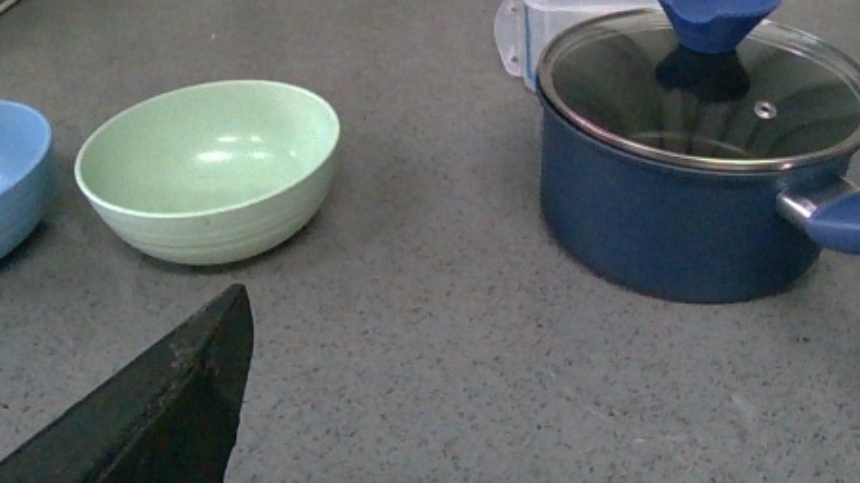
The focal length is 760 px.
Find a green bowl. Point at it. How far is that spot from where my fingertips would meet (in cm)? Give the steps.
Where the fingertips would meet: pixel (547, 306), depth ≈ 10.0 cm
Green bowl: pixel (204, 174), depth ≈ 44.7 cm
Forward = object depth - fingertip depth = 44.7 - 10.0 = 34.7 cm
Right of the fingertips ≈ -17.5 cm
Down from the fingertips ≈ 0.1 cm
Straight-line distance = √(forward² + right² + down²) = √(34.7² + (-17.5)² + 0.1²) = 38.9 cm
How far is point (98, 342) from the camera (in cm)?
35.0
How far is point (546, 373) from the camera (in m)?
0.334
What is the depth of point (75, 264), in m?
0.397
